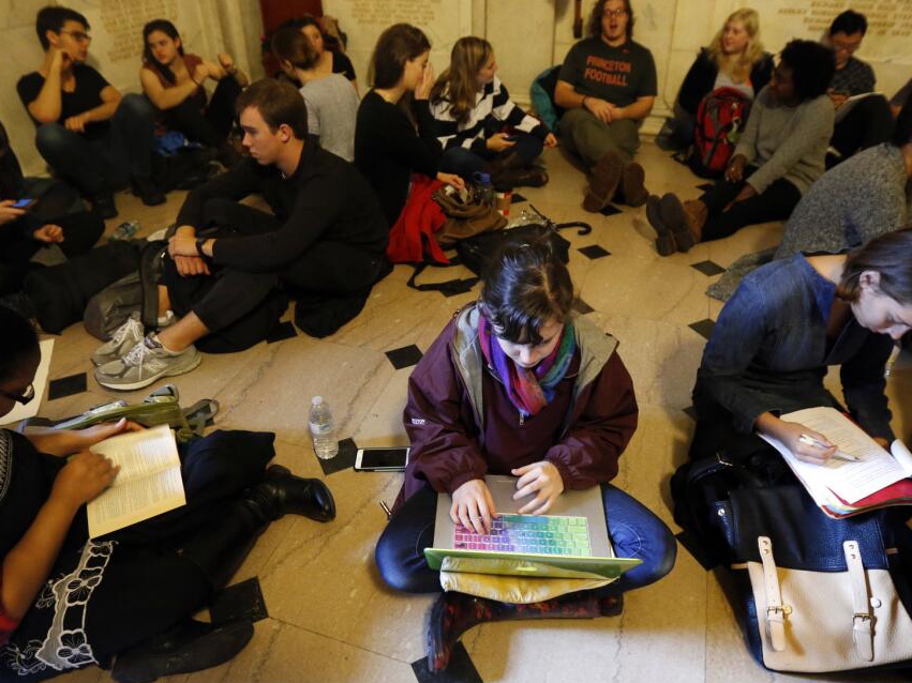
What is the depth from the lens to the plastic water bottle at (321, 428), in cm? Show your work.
Edges: (315, 395), (328, 460)
Real size across the view ≈ 23.4 cm
Size in pixels = √((328 - 315)² + (460 - 395)²) = 66 px
Focal length ≈ 610 px
Depth = focal length × real size / size in pixels = 610 × 23.4 / 66 = 216.3 cm
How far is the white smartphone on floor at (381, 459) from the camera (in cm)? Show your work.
Edges: (355, 459), (407, 459)
Real size across the view ≈ 18.3 cm
Size in pixels = 407 - 355 = 52 px
Depth = focal length × real size / size in pixels = 610 × 18.3 / 52 = 214.7 cm
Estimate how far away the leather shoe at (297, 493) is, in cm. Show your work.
Edges: (255, 486), (336, 515)
Real size across the view ≈ 27.0 cm
Size in pixels = √((336 - 255)² + (515 - 486)²) = 86 px
Depth = focal length × real size / size in pixels = 610 × 27.0 / 86 = 191.5 cm
